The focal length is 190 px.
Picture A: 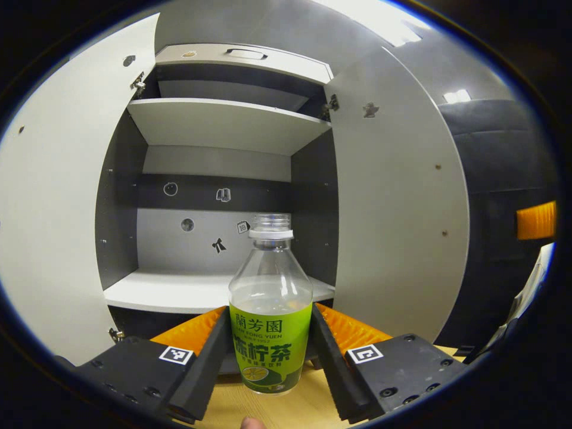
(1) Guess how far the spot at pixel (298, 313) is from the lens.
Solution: 107 mm
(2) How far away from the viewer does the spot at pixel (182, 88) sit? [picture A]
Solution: 389 mm
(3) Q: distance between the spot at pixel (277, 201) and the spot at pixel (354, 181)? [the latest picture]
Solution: 319 mm
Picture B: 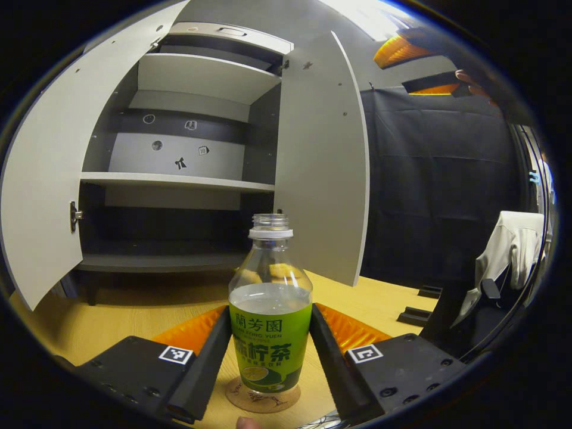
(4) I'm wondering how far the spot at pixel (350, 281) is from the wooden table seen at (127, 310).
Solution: 486 mm
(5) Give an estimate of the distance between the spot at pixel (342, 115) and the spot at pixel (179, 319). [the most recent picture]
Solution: 582 mm
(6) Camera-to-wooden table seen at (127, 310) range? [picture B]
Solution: 268 mm
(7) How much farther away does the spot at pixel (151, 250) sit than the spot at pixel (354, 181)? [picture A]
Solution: 97 mm
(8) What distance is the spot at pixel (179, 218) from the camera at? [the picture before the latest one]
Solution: 500 mm
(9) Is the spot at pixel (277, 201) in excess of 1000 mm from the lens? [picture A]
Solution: no
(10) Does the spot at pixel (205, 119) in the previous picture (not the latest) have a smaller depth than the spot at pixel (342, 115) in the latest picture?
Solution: no
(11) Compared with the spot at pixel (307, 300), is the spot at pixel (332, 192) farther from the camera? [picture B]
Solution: yes
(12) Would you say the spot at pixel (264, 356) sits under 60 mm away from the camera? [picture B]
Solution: no
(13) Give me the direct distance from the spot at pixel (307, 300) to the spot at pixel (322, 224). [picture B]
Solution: 250 mm
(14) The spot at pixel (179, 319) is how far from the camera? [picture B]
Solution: 306 mm
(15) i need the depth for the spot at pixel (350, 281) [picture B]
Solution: 299 mm
